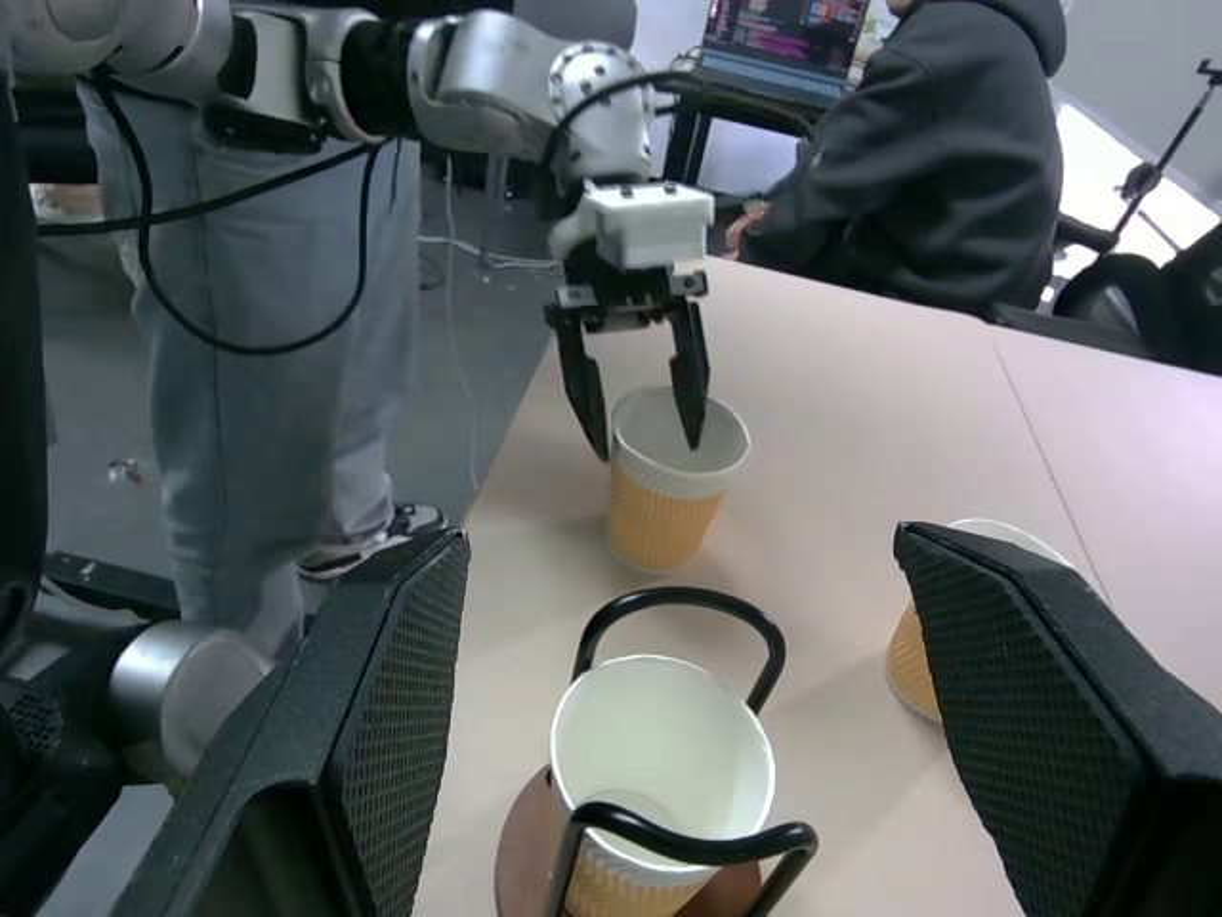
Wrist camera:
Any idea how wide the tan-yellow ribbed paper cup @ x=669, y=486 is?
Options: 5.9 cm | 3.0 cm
5.9 cm
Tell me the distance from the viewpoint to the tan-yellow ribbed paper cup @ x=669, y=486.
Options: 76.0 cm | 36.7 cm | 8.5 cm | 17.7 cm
36.7 cm
